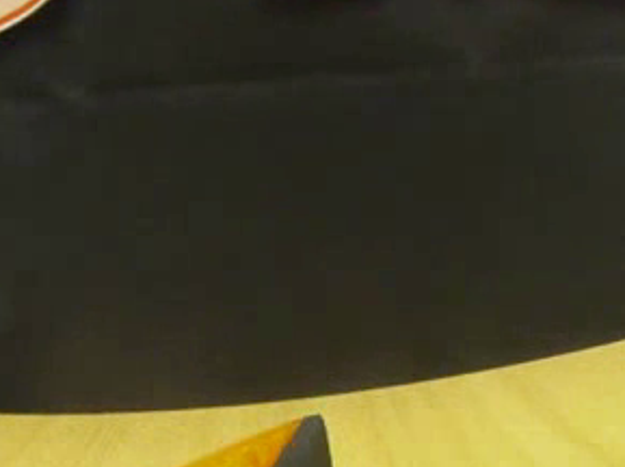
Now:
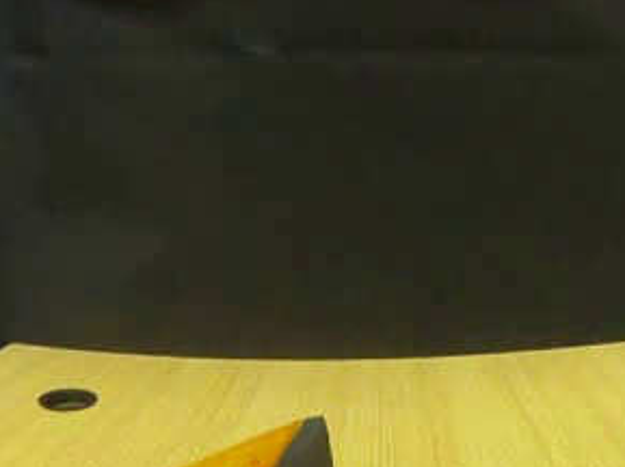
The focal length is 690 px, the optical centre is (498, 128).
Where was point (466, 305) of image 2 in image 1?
[315, 345]
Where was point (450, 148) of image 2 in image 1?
[272, 181]
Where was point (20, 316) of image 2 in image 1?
out of view
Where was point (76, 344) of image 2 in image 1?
out of view
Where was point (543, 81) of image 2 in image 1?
[362, 101]
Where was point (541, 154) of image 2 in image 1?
[370, 180]
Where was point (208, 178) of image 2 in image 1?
[36, 230]
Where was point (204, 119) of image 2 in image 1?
[24, 170]
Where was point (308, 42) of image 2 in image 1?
[114, 81]
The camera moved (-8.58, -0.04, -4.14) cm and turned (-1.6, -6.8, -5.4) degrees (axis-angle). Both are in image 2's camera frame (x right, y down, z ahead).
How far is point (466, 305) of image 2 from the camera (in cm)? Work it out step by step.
Match in image 1: (315, 345)
Lens distortion: too large to triangulate
Depth ≈ 66.9 cm
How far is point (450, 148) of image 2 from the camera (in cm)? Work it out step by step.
Match in image 1: (272, 181)
Lens distortion: too large to triangulate
Depth ≈ 63.7 cm
